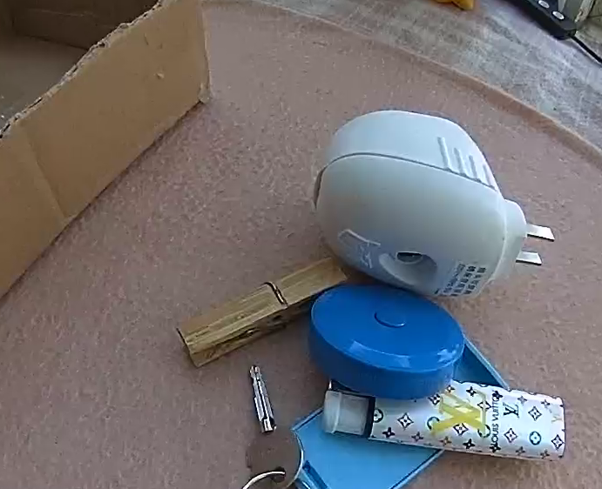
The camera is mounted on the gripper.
Point <367, 452> is how far from the camera? Don't use digits.

Sixteen centimetres

For this image, determine the depth of point <223, 405>. Don't use digits.

Seventeen centimetres

Camera-to-point <41, 316> range? Don't use digits.

Eighteen centimetres

Distance of point <531, 52> relative to point <517, 335>? Don't use digits.

Twenty-one centimetres

Is point <517, 335> nearer than 43 centimetres to the camera or not? (Y/N)

Y

